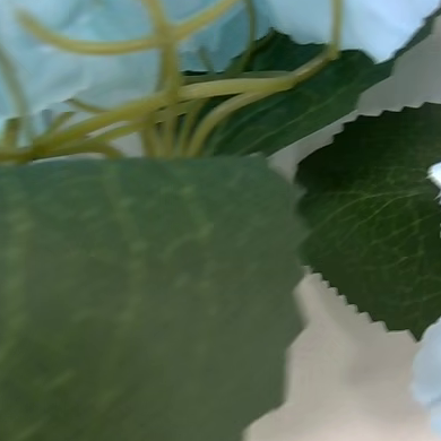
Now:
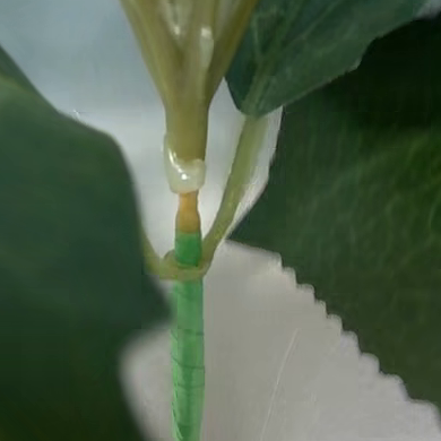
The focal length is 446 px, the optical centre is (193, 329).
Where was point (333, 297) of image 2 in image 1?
[330, 277]
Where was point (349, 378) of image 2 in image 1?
[346, 334]
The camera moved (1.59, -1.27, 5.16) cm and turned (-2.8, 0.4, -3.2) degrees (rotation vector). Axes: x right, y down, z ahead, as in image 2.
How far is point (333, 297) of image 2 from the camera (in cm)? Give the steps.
Same point in image 1: (330, 277)
Lens distortion: small
Corrected for the turn = (330, 277) rotated by (2.8, -0.4, 3.2) degrees = (331, 263)
Disparity in y = 263 − 297 = -34 px
Pixels from centre = 263 − 329 = -66 px
Depth = (focal length × move down − pixels from centre × move ahead) / disparity = (446 × (-1.27) − (-66) × 5.16) / (-34) = (-566.42 − (-340.56)) / (-34) = -225.86 / (-34) = 6.6 cm
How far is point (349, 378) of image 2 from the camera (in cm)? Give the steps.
Same point in image 1: (346, 334)
Lens distortion: small
Corrected for the turn = (346, 334) rotated by (2.8, -0.4, 3.2) degrees = (343, 321)
Disparity in y = 321 − 378 = -57 px
Pixels from centre = 321 − 329 = -8 px
Depth = (focal length × move down − pixels from centre × move ahead) / disparity = (446 × (-1.27) − (-8) × 5.16) / (-57) = (-566.42 − (-41.28)) / (-57) = -525.14 / (-57) = 9.2 cm
